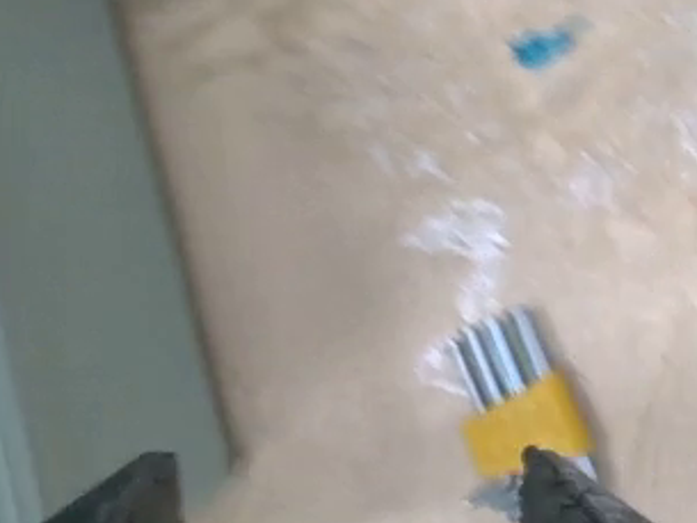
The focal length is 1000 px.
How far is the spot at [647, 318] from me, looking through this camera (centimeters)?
26.1 centimeters.

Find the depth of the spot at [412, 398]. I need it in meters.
0.290 meters.

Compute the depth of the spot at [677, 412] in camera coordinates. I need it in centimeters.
25.7 centimeters.

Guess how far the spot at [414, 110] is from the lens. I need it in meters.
0.292 meters.

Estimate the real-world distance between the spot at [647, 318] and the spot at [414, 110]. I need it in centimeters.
9.0 centimeters.

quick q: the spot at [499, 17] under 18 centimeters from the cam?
No.

